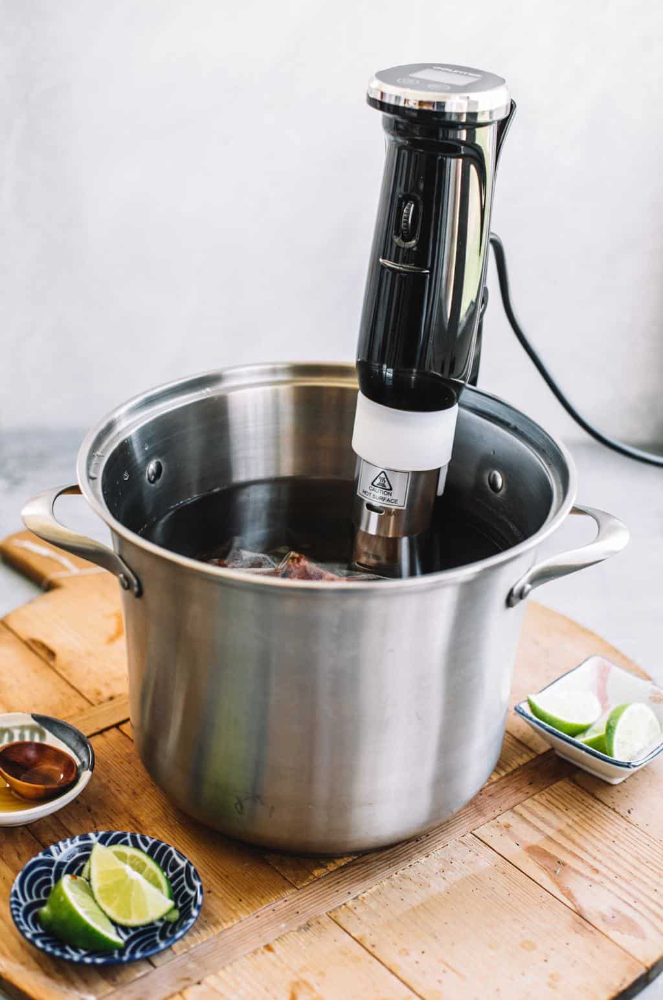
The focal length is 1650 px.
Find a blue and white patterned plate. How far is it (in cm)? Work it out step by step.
Location: (73, 864)
Endpoints: (11, 896), (201, 898)
Size in the image = √((201 - 11)² + (898 - 896)²) = 190 px
True size ≈ 9.8 cm
Distance from the camera = focal length × true size / size in the image = 1650 × 9.8 / 190 = 85.1 cm
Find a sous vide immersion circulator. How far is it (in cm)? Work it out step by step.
Location: (420, 295)
Endpoints: (388, 571), (452, 67)
Size in the image = √((452 - 388)² + (571 - 67)²) = 508 px
True size ≈ 26.7 cm
Distance from the camera = focal length × true size / size in the image = 1650 × 26.7 / 508 = 86.7 cm
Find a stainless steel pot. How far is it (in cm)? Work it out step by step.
Location: (318, 649)
Endpoints: (118, 409), (478, 784)
Size in the image = √((478 - 118)² + (784 - 409)²) = 520 px
True size ≈ 26.9 cm
Distance from the camera = focal length × true size / size in the image = 1650 × 26.9 / 520 = 85.4 cm
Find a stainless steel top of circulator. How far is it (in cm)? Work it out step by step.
Location: (443, 91)
Endpoints: (369, 82), (510, 100)
Size in the image = √((510 - 369)² + (100 - 82)²) = 142 px
True size ≈ 7.2 cm
Distance from the camera = focal length × true size / size in the image = 1650 × 7.2 / 142 = 83.7 cm
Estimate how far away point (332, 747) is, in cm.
83.4
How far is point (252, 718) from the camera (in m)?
0.831
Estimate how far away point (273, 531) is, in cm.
101.9
